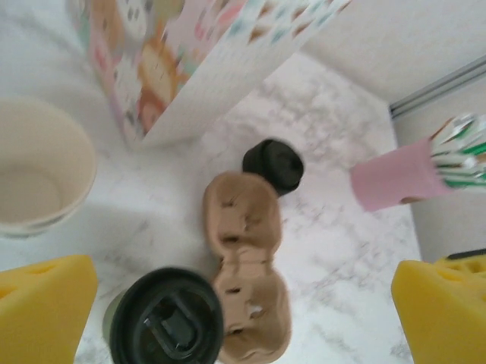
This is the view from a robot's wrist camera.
Q1. Estimate the distance between the fingertips and the black lid @ (168, 318). (in cm)
A1. approx. 14.4 centimetres

Q2. How much further along its pointing direction must the tool tip go to reach the level of the brown cardboard carrier @ (240, 204) in cm?
A2. approx. 26.9 centimetres

Q3. How far does the cup @ (48, 155) sit to either side of the jaws in cm?
A3. left by 16.2 centimetres

Q4. Would the gripper still be short of the cup @ (48, 155) after advancing 35 centimetres in the direction it points?
A4. no

Q5. Which side of the fingers is the brown cardboard carrier @ (240, 204) on, and how far over in cm?
A5. left by 0.8 centimetres

